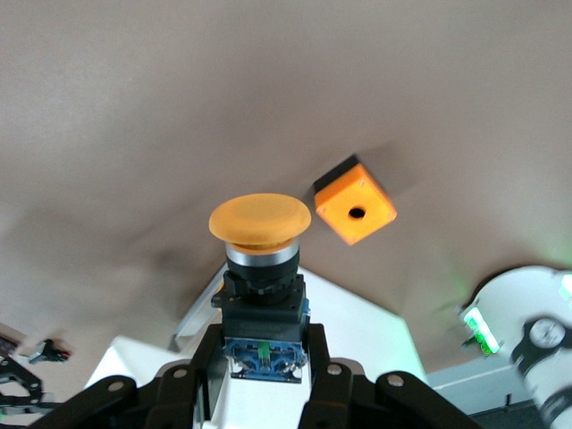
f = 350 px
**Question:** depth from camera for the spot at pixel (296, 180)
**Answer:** 0.477 meters

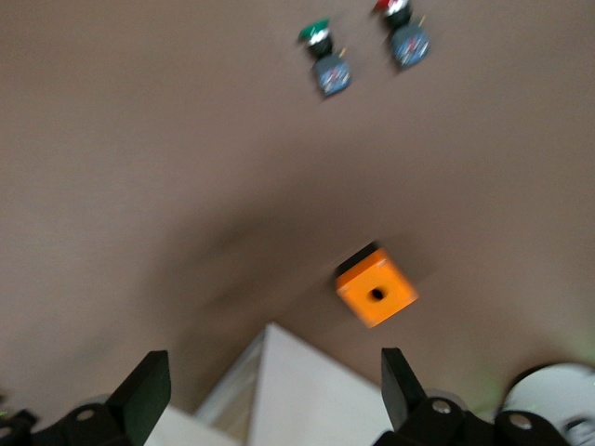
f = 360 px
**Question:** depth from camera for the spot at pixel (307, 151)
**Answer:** 0.478 meters

